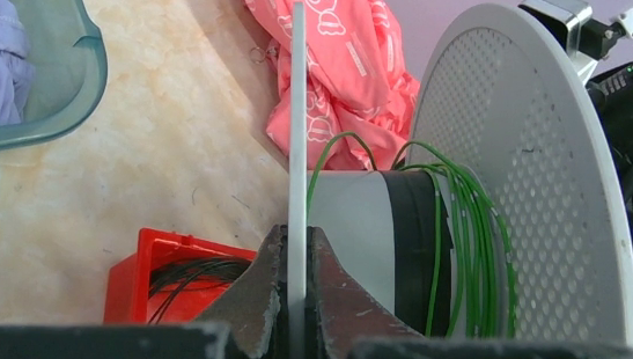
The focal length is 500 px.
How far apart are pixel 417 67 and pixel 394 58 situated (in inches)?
11.47

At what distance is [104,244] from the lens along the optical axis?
0.402 m

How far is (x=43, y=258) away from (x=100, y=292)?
1.95 inches

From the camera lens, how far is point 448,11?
2.563 ft

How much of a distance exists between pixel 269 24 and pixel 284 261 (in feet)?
1.615

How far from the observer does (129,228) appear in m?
0.422

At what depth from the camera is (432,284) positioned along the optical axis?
0.563 feet

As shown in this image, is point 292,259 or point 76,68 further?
point 76,68

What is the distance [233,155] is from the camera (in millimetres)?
535

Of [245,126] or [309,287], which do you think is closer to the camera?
[309,287]

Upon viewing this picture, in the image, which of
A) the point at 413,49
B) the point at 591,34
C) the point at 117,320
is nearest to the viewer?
the point at 591,34

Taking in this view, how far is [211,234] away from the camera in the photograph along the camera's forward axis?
47.9 cm

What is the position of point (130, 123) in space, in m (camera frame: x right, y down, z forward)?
(-0.176, -0.053, 0.462)

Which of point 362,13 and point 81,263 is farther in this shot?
point 362,13

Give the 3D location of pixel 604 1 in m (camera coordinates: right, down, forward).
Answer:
(0.387, -0.239, 0.678)

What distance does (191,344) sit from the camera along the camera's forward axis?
0.033 metres

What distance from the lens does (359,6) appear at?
22.10 inches

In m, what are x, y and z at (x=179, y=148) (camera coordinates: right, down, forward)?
(-0.136, -0.030, 0.491)

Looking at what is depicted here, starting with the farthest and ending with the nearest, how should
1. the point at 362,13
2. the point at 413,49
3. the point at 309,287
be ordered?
1. the point at 413,49
2. the point at 362,13
3. the point at 309,287

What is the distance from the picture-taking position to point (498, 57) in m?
0.157

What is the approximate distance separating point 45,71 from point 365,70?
12.49 inches

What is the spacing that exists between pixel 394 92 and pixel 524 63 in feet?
1.442

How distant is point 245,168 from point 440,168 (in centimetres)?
37.1
